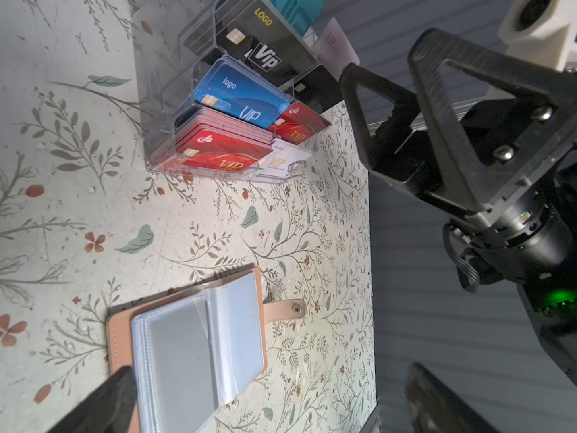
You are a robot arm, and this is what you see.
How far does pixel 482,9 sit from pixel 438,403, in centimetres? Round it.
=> The distance is about 67 centimetres.
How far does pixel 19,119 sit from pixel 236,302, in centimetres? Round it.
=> The distance is about 19 centimetres.
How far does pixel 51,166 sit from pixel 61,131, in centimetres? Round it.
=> The distance is about 2 centimetres.
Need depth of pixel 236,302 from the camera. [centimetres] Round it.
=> 25 centimetres from the camera.
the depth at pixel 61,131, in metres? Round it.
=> Roughly 0.14 metres.
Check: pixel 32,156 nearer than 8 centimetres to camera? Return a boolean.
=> False
